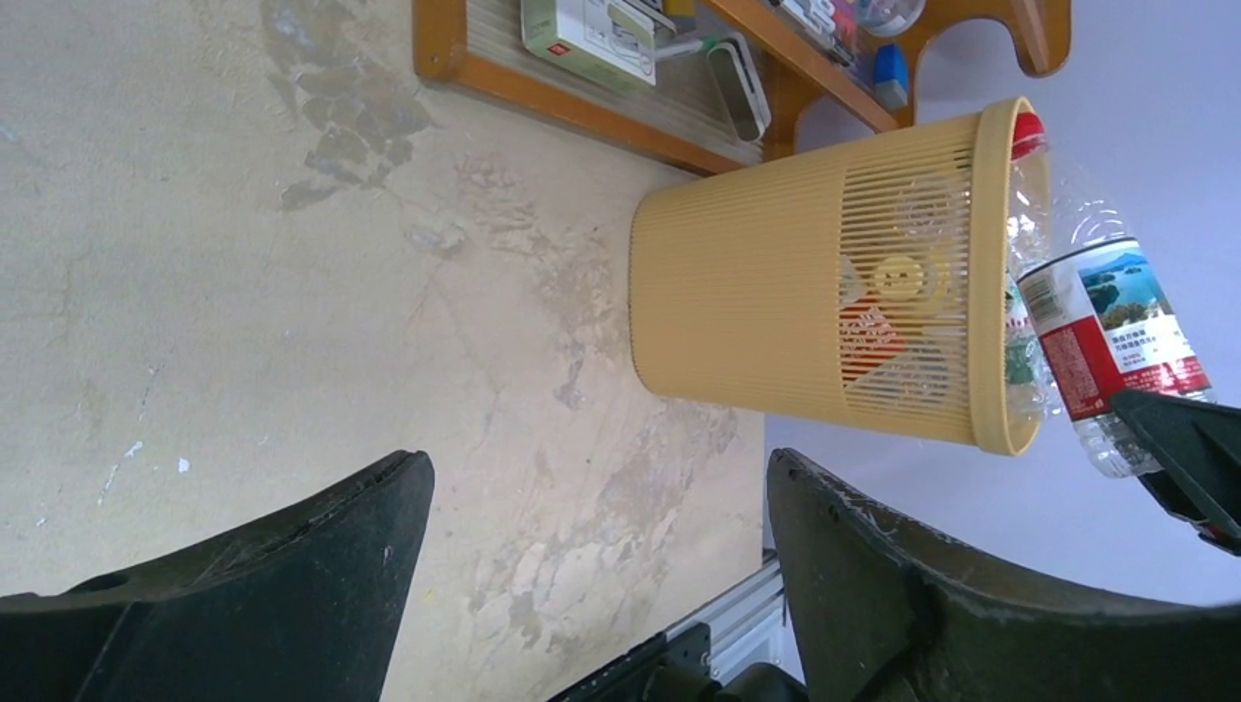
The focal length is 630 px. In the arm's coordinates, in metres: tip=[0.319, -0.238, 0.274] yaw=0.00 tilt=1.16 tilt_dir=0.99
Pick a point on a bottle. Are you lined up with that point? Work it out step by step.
Bottle: pixel (1114, 342)
Going straight down, the gripper lands at: (196, 413)
Offset right in the picture: about 0.321 m
Offset up in the picture: about 0.039 m
Picture right, in the arm's axes = (cos(yaw), sin(yaw)) = (cos(0.00), sin(0.00)) = (1.000, 0.000)
Picture up, in the arm's axes = (-sin(yaw), cos(yaw)) = (0.000, 1.000)
Move = offset right * picture right + offset up * picture up = 0.321 * (1.000, 0.000) + 0.039 * (0.000, 1.000) = (0.321, 0.039) m
New position = tip + move = (0.319, -0.238) + (0.321, 0.039) = (0.640, -0.199) m
Distance to move = sqrt(0.321^2 + 0.039^2) = 0.323 m
Lined up (within 0.02 m)? 0.323 >= 0.02, so no
